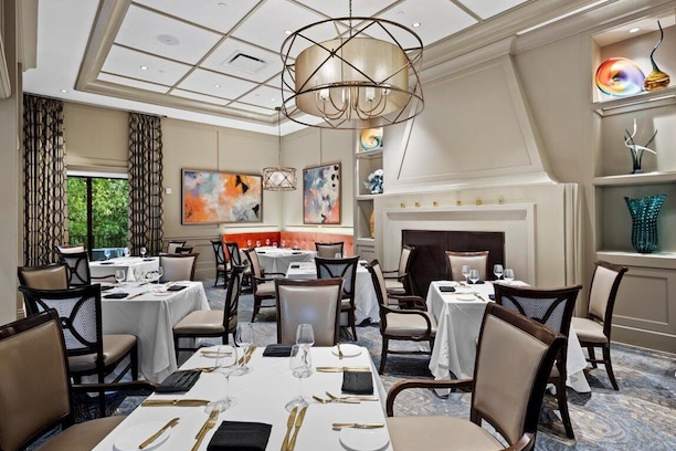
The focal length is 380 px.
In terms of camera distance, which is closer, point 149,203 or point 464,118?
point 464,118

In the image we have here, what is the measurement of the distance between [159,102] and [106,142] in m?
1.35

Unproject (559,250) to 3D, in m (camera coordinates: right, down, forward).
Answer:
(2.47, 0.28, 4.23)

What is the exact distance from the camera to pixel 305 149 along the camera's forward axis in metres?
8.98

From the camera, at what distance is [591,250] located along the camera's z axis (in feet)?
13.8

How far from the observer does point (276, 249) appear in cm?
764

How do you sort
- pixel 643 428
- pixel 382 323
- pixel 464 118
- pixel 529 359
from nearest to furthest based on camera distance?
pixel 529 359 → pixel 643 428 → pixel 382 323 → pixel 464 118

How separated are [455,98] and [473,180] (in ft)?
3.91

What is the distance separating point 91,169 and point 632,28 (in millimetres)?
8417

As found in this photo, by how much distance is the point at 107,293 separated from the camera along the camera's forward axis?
337 cm

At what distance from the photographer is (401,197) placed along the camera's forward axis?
593cm

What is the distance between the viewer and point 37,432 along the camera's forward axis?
4.97 ft

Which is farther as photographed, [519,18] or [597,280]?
[519,18]

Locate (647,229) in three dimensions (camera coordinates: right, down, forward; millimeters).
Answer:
(3199, 40, 3924)

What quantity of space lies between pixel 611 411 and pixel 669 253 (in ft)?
7.07

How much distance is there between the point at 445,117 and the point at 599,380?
364 centimetres

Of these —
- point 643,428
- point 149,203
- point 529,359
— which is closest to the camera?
point 529,359

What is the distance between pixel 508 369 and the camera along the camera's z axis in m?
1.54

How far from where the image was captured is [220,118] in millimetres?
8095

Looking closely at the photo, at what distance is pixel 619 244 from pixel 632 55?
6.89 feet

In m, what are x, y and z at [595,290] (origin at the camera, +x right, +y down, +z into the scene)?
(2.27, 0.57, 3.34)

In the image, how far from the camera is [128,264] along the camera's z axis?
5401mm
